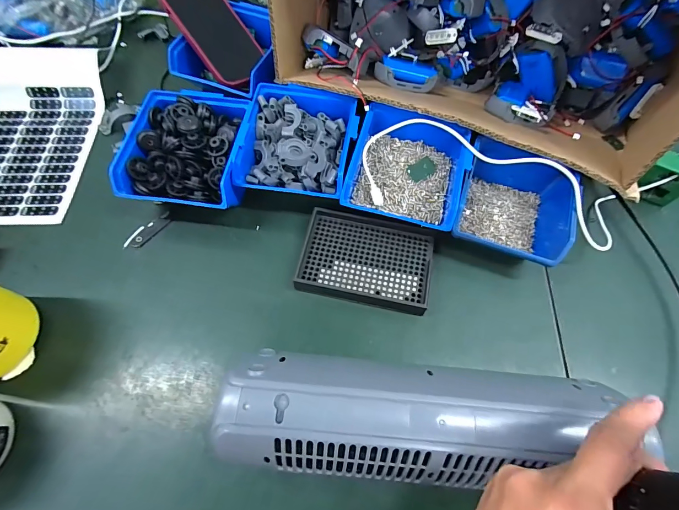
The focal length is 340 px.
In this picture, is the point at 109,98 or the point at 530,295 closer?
the point at 530,295

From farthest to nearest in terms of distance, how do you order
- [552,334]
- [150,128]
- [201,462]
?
[150,128] > [552,334] > [201,462]

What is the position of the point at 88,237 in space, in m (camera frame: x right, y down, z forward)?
(-0.277, -0.019, 0.382)

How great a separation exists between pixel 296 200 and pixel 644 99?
16.23 inches

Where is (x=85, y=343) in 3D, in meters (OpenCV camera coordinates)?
(-0.248, 0.086, 0.337)

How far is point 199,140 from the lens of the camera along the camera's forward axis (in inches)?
13.99

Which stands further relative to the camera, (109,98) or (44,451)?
(109,98)

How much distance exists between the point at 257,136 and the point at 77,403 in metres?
0.316

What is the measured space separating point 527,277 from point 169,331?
0.379 metres

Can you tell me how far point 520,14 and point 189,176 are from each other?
41.7cm

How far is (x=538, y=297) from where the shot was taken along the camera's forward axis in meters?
0.353

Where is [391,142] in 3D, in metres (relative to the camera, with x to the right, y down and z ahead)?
(0.063, -0.135, 0.405)

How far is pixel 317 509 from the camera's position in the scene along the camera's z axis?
0.277m

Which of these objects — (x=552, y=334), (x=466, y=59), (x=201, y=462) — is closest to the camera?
(x=201, y=462)

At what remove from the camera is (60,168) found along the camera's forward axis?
0.428 metres

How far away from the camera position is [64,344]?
0.337 m

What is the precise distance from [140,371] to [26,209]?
0.252 metres

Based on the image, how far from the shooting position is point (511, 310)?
0.352 meters

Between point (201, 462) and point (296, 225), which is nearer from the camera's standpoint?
point (201, 462)

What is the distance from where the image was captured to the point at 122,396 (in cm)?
31.1

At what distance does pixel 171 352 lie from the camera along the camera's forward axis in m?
0.331

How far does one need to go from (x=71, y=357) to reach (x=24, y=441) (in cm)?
7.3

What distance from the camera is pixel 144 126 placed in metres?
0.372
